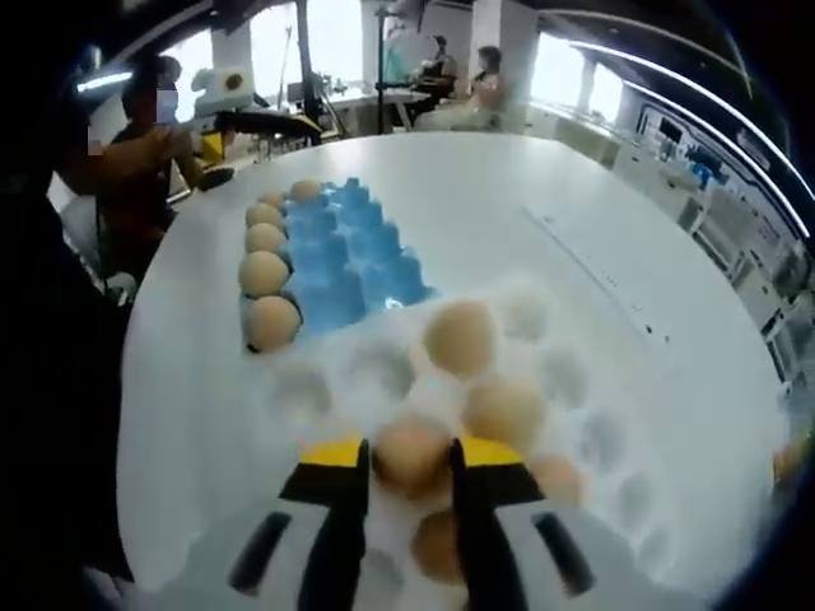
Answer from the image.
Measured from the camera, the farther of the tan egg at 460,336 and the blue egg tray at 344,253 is the blue egg tray.
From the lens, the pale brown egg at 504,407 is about 12.2 centimetres away.
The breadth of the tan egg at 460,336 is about 4.2 centimetres.
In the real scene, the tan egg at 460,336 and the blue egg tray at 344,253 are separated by 12.4 centimetres, point to point.
